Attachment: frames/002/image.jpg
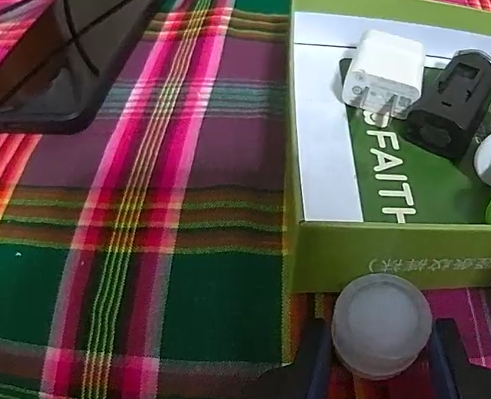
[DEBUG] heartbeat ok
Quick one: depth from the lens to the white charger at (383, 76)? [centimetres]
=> 17.2
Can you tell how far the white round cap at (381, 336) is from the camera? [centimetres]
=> 11.0
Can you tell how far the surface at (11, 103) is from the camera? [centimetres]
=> 18.9
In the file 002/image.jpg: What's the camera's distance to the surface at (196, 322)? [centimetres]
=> 13.0
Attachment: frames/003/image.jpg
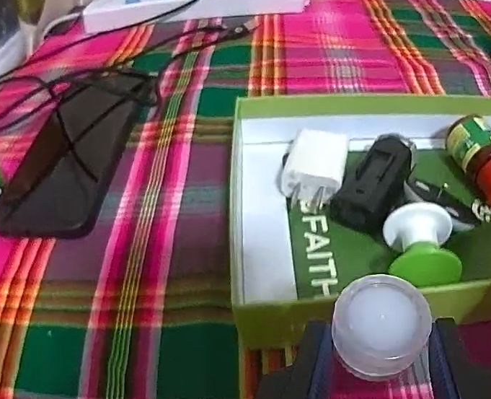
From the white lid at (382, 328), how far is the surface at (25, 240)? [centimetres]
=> 21.9
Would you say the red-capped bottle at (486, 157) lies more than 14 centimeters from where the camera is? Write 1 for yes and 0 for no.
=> 1
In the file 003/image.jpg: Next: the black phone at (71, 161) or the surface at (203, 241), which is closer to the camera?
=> surface at (203, 241)
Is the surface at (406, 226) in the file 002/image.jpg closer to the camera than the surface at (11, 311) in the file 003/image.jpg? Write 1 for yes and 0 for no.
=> 1
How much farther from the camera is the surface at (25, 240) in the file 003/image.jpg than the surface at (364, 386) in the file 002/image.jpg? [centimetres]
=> 13.0
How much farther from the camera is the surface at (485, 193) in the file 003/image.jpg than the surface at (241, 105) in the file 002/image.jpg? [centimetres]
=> 3.2
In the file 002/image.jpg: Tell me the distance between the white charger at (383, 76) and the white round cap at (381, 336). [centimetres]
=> 10.9
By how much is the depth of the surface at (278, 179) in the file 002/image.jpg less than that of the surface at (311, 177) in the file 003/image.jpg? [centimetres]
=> 6.7
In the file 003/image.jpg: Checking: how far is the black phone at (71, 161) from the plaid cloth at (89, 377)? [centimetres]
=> 14.7
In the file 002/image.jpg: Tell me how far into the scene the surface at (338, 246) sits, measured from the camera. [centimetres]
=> 11.3
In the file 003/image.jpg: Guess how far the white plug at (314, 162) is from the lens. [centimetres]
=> 23.8
